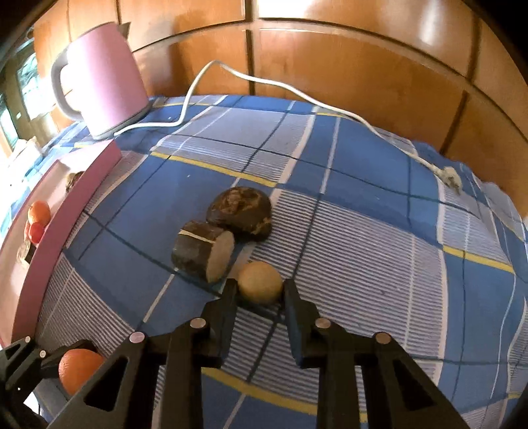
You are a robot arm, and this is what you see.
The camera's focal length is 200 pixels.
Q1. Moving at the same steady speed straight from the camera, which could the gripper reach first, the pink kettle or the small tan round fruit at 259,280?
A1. The small tan round fruit.

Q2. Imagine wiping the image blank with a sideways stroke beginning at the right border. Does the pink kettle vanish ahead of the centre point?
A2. No.

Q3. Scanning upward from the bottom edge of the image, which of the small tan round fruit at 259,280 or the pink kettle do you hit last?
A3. The pink kettle.

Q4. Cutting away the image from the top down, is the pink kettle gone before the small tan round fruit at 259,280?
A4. Yes.

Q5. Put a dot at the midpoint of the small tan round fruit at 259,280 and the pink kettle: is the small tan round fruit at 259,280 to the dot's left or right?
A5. Right.

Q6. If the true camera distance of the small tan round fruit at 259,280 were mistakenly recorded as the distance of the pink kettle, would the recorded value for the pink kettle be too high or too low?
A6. Too low.

